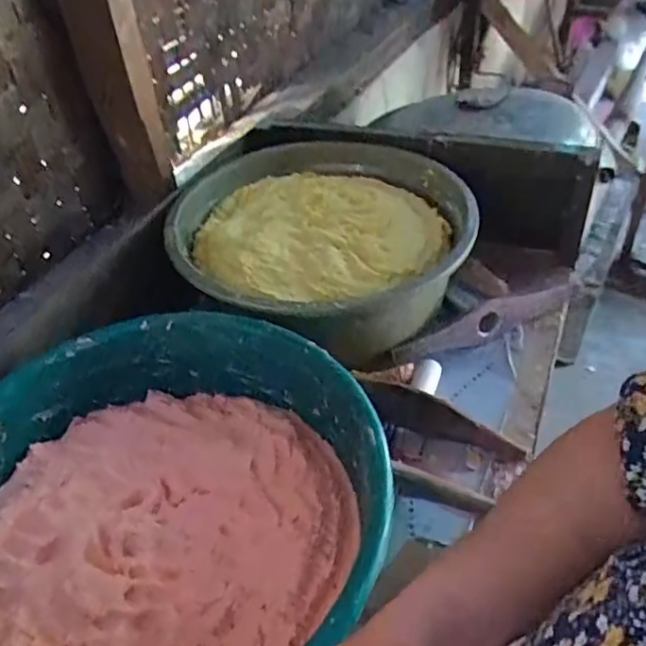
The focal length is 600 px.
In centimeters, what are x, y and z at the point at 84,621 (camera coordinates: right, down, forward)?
(-20.5, 25.7, 51.9)

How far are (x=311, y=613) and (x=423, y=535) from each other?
7.26 inches

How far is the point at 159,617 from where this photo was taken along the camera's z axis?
518 millimetres

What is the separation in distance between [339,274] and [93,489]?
36.6cm

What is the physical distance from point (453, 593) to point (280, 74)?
4.584 ft

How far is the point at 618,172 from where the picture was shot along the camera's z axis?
1451 mm

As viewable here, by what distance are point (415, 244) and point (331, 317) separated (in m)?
0.198

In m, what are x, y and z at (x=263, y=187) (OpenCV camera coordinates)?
(-0.092, -0.208, 0.926)

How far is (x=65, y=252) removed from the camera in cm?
91.9

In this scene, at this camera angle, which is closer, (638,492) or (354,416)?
(638,492)

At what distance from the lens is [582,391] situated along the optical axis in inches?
64.92

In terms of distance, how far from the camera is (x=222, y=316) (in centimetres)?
66.6

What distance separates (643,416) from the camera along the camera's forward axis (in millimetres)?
340

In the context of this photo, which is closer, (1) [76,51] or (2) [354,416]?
(2) [354,416]

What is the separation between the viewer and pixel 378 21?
1.747 metres

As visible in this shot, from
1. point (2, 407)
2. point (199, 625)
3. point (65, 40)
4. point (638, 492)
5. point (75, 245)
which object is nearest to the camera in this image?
point (638, 492)

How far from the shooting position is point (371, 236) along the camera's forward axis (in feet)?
2.698

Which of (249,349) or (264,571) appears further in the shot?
(249,349)

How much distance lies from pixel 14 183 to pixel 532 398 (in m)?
0.735

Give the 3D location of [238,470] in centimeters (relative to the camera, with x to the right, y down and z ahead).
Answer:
(-8.6, 15.0, 61.4)

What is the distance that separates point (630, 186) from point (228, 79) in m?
1.005

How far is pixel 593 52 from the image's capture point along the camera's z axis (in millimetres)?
2123

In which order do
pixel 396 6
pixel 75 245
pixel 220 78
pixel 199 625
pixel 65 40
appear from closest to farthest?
pixel 199 625
pixel 65 40
pixel 75 245
pixel 220 78
pixel 396 6
